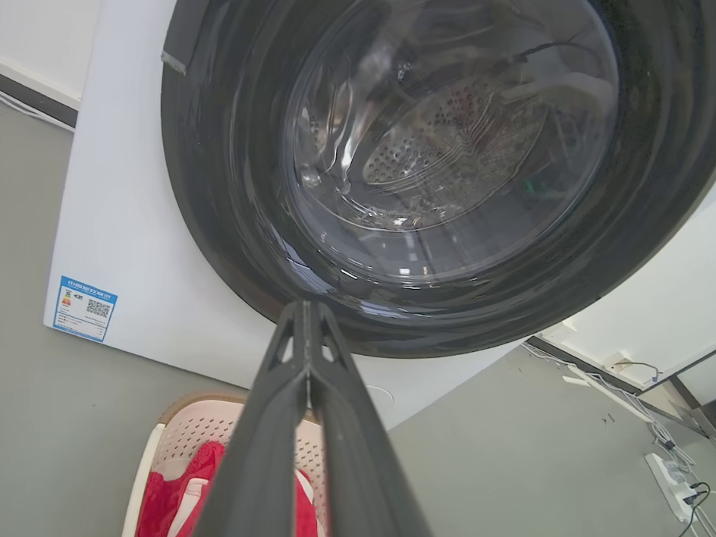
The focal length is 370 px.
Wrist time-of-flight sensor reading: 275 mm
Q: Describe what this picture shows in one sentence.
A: A gripper points toward a white front-loading washing machine with a dark round door, with a basket of red and white fabric on the grey floor beside it.
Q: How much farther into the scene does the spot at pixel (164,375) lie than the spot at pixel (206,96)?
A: roughly 217 millimetres
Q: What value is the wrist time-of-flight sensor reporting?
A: 275 mm
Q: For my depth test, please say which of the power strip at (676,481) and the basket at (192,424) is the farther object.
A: the power strip
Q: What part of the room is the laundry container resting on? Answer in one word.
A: Floor
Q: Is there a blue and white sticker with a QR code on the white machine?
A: Yes, near its corner.
